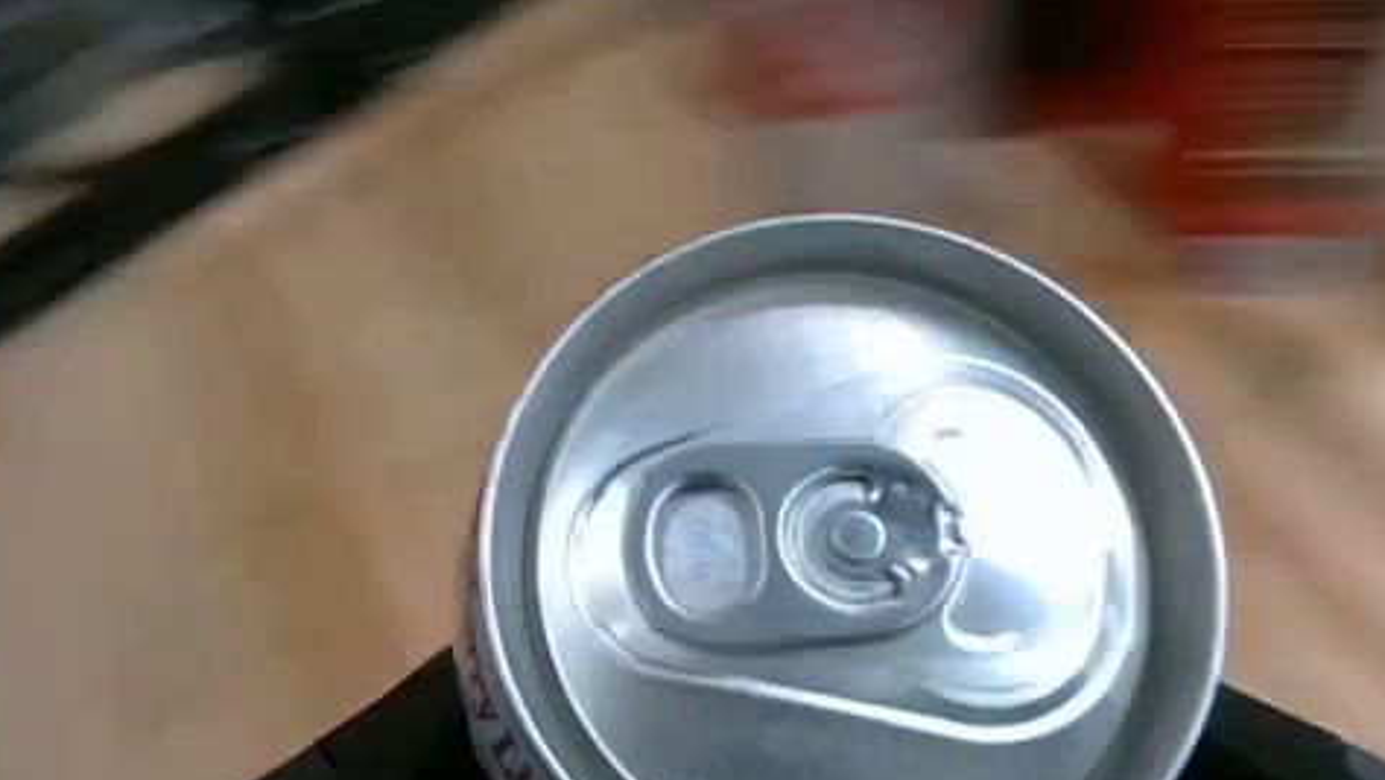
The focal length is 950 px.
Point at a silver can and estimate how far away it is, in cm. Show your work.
Pixel: (842, 644)
Edge pixels: (486, 488), (1201, 726)
Span in pixels = √((1201 − 486)² + (726 − 488)²) = 754 px
Actual span ≈ 6.2 cm
Depth = focal length × actual span / span in pixels = 950 × 6.2 / 754 = 7.8 cm
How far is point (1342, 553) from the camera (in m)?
0.368
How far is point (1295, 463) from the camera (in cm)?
38.8
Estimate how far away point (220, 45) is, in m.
0.643
